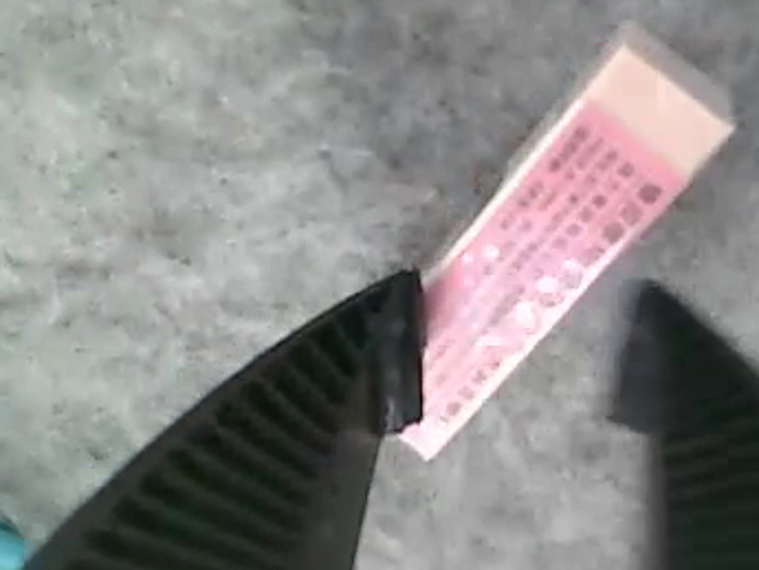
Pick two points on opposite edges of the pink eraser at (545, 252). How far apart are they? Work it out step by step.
True span ≈ 1.8 cm
Edge pixels: (486, 203), (588, 287)
Apparent span = sqrt((588 - 486)^2 + (287 - 203)^2) = 132 px
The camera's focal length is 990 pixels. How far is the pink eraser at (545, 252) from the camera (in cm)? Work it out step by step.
Depth = focal length * true span / apparent span = 990 * 1.8 / 132 = 13.5 cm
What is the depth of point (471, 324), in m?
0.13
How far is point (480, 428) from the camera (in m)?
0.15
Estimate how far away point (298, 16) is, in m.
0.12
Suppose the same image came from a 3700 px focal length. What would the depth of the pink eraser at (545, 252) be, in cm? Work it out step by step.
Depth = focal length * true span / apparent span = 3700 * 1.8 / 132 = 50.5 cm
